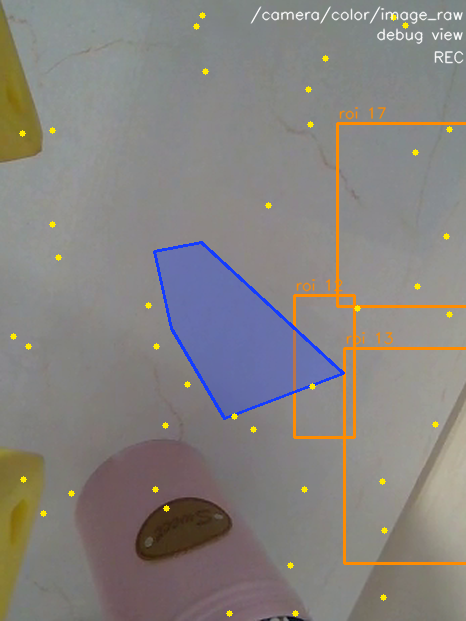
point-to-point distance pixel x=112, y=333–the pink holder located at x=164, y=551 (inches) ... 5.2
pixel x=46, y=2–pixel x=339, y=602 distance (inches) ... 23.4
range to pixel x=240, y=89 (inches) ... 12.6
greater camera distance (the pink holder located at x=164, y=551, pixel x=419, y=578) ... pixel x=419, y=578
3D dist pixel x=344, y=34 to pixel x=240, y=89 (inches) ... 3.2
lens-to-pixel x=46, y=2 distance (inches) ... 10.1
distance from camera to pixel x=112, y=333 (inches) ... 13.3
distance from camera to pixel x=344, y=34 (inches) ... 13.3
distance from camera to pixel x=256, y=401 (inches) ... 16.3
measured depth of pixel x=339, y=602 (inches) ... 22.3
